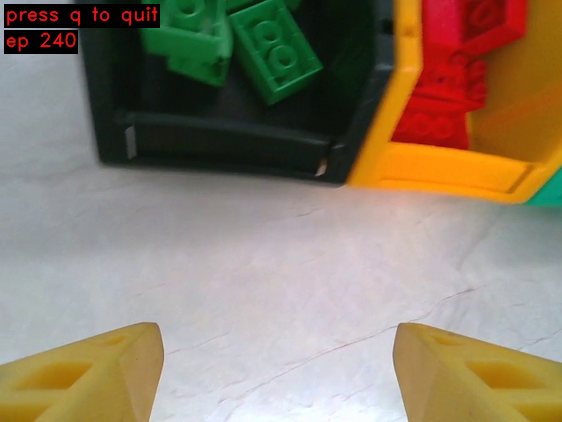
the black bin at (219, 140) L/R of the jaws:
Left.
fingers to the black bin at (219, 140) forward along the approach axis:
0.087 m.
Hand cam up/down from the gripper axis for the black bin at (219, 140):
Up.
